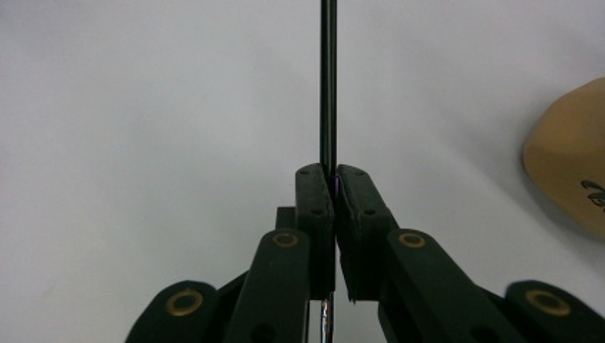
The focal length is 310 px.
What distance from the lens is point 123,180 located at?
0.174 m

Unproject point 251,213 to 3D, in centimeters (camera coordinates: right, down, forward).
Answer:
(-2.7, 2.3, 16.7)

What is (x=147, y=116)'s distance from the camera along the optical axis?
0.592 ft

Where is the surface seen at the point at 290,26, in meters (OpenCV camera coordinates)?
(-0.007, -0.088, 0.187)

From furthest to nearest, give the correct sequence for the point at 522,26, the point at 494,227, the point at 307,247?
1. the point at 522,26
2. the point at 494,227
3. the point at 307,247

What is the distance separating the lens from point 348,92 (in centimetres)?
17.7

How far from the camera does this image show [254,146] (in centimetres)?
17.4

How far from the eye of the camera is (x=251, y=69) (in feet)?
0.600

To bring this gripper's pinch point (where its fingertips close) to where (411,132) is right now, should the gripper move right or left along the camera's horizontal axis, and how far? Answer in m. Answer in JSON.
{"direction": "right", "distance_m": 0.052}

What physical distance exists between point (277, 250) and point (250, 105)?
0.127 metres

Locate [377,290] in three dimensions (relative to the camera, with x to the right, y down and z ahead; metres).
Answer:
(0.019, 0.030, 0.077)

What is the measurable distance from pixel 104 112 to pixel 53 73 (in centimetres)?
4.4

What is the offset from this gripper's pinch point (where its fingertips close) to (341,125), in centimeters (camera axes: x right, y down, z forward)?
(1.4, -3.2, 6.1)

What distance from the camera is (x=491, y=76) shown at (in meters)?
0.175

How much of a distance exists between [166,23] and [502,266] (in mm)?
235

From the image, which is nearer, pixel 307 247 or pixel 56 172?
pixel 307 247

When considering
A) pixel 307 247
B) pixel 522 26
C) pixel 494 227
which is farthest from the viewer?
pixel 522 26

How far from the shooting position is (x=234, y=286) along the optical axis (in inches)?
2.57

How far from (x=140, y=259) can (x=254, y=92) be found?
111mm

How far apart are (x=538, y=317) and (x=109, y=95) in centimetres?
21.6

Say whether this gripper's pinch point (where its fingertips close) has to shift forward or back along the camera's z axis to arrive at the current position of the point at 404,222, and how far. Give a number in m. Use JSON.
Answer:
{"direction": "forward", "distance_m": 0.050}

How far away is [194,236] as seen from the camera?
0.544 ft

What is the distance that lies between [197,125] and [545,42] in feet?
0.675

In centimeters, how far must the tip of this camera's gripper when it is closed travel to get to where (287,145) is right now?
6.6

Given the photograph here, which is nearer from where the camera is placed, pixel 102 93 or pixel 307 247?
pixel 307 247

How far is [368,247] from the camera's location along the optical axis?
0.245ft
